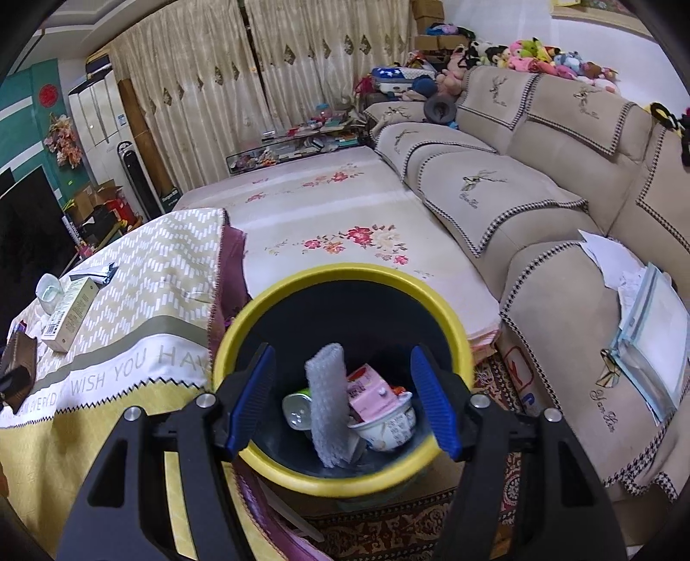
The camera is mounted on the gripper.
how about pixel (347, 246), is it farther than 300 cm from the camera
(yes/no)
no
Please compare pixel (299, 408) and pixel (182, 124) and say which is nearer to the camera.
pixel (299, 408)
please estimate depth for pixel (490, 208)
72.0 cm
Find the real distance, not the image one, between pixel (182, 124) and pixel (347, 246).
228.4 cm
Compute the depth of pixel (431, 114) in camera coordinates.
150.8 cm
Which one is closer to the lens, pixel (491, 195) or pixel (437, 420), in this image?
pixel (437, 420)
